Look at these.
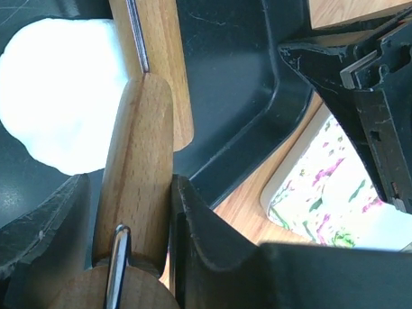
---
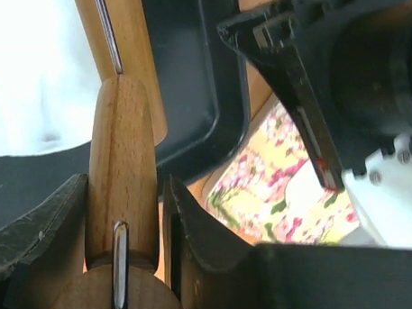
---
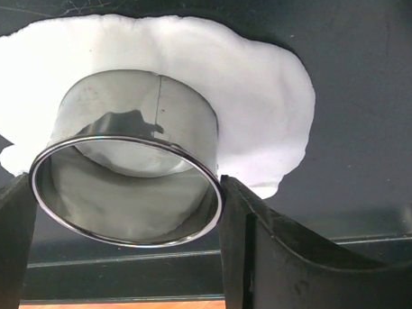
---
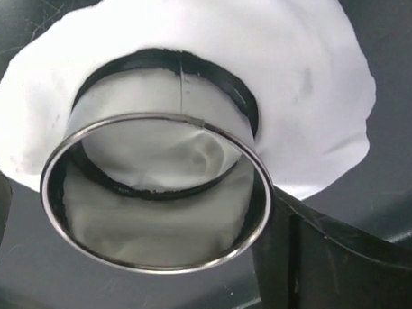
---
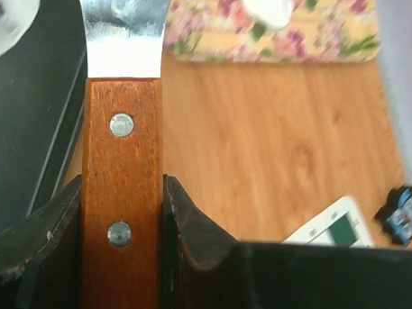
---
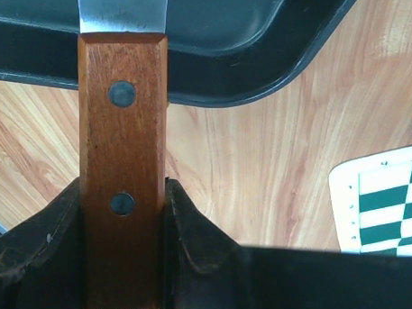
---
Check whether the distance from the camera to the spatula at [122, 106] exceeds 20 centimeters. no
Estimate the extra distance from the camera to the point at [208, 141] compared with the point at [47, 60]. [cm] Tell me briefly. Around 10.0 centimeters, I think.
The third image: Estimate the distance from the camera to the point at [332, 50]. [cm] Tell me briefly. Maybe 13.3 centimeters.
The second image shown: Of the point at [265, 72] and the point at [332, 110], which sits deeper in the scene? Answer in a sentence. The point at [265, 72] is farther.
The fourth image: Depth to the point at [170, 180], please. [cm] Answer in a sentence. The camera is 14.6 centimeters from the point at [170, 180].
